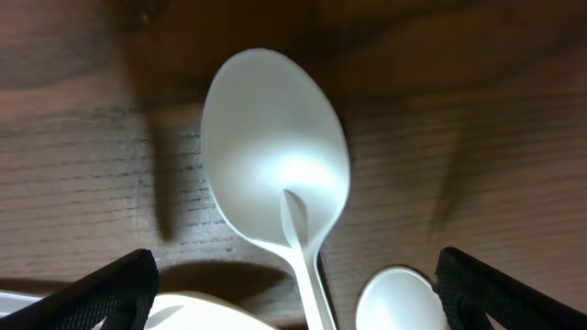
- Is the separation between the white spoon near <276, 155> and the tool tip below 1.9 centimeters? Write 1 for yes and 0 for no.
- 0
